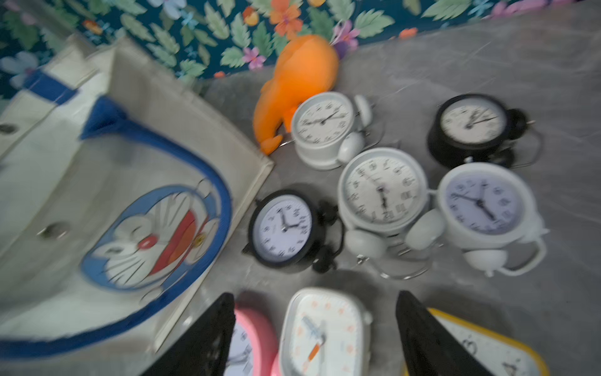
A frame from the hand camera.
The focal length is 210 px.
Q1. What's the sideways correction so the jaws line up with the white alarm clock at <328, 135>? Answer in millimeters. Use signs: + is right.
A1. 26

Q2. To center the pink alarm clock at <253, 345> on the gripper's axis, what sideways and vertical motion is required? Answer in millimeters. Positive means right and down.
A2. [-64, 173]

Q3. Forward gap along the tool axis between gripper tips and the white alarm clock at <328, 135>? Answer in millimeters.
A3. 233

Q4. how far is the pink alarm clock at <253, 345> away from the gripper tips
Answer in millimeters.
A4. 199

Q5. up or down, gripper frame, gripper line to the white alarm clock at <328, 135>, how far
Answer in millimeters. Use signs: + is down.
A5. -11

